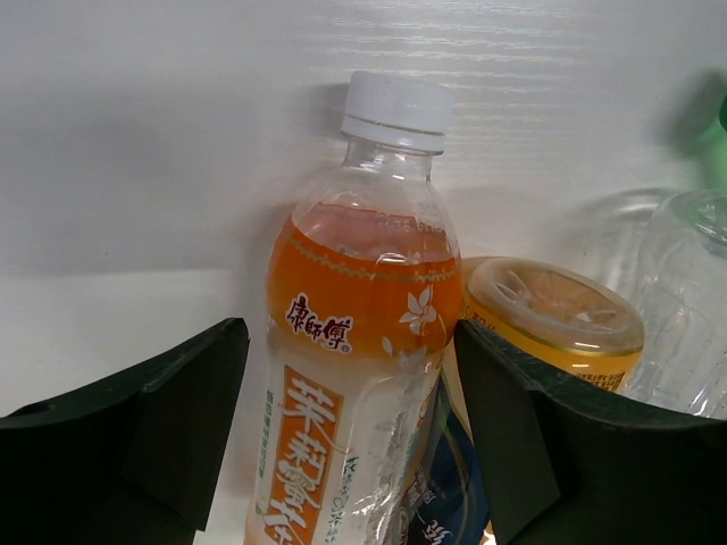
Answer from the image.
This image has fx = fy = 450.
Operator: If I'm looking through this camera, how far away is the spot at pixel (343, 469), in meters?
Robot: Somewhere near 0.148 meters.
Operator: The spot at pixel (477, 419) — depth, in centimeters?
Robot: The spot at pixel (477, 419) sits about 12.2 centimeters away.
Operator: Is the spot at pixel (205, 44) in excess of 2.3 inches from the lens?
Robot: yes
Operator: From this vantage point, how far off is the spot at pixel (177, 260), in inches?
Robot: Roughly 6.6 inches from the viewpoint.
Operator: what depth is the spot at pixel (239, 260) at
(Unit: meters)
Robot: It's 0.172 meters away.
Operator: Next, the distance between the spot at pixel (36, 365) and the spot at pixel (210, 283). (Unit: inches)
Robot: Roughly 3.1 inches in a straight line.
